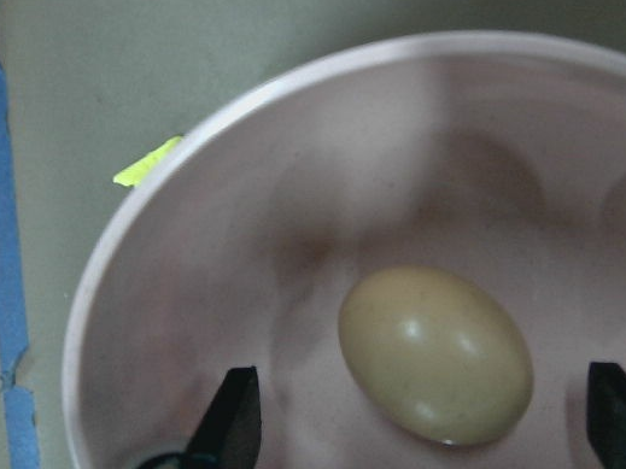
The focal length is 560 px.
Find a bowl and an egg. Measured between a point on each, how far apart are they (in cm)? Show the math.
Bowl: at (559, 173), depth ≈ 14.8 cm
Egg: at (433, 349), depth ≈ 14.2 cm
Offset in the image plane ≈ 5.6 cm
Depth offset = 14.8 − 14.2 = 0.6 cm
Total distance = √(offset in the image plane² + depth offset²) = √(5.6² + 0.6²) = 5.6 cm
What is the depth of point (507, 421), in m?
0.148
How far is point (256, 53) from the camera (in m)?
0.156
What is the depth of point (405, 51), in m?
0.087
